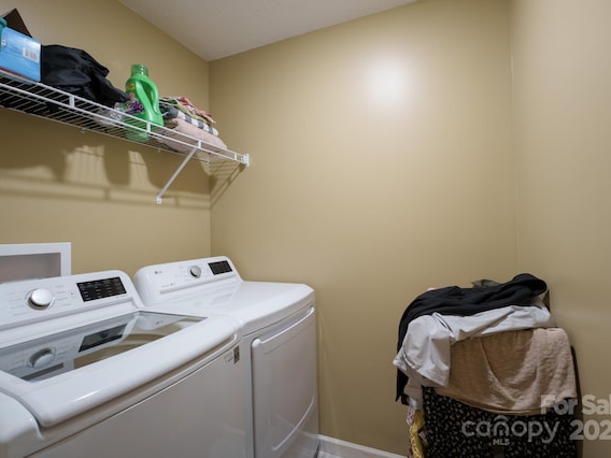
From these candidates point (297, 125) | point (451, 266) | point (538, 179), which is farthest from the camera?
point (297, 125)

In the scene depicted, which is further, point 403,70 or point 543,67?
point 403,70

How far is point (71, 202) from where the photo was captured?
1.37 m

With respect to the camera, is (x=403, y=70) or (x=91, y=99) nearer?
(x=91, y=99)

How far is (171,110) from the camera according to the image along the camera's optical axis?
1.50m

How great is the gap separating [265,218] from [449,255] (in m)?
1.14

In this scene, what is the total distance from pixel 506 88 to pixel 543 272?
0.93m

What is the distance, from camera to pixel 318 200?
1846mm

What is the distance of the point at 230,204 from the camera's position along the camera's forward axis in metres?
2.13

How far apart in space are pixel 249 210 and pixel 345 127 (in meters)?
0.84

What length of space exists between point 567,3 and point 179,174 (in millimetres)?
1941

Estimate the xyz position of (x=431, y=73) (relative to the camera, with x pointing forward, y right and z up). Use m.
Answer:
(1.59, 0.68, 0.83)

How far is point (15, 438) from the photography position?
19.2 inches

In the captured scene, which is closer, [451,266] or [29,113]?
[29,113]

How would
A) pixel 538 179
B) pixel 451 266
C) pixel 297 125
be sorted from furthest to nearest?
1. pixel 297 125
2. pixel 451 266
3. pixel 538 179

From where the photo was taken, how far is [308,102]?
1.88 meters

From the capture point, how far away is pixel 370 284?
1718mm

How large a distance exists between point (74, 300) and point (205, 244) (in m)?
1.06

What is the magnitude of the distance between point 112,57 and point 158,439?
174 centimetres

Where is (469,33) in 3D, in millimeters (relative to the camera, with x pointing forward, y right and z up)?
(1516, 840, 999)

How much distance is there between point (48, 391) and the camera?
585 mm

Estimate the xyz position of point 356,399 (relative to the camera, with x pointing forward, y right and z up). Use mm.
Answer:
(1737, 299, -994)

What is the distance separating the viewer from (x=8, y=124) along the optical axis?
1163 mm
